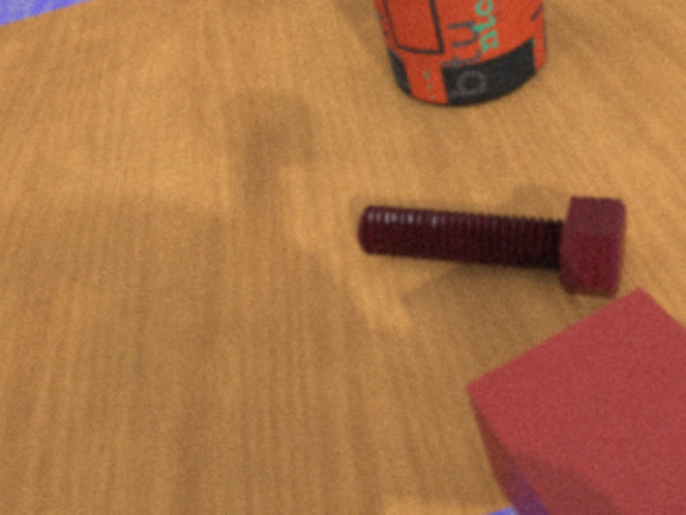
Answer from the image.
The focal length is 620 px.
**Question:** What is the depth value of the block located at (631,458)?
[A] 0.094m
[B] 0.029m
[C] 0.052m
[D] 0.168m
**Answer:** A

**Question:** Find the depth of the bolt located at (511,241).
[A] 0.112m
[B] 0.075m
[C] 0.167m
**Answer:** C

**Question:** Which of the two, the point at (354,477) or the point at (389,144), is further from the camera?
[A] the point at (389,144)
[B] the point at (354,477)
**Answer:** A

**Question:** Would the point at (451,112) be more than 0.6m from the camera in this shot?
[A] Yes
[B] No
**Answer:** B

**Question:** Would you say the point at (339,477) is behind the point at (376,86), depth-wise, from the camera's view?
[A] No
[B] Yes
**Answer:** A

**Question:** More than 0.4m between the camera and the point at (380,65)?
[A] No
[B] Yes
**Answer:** A

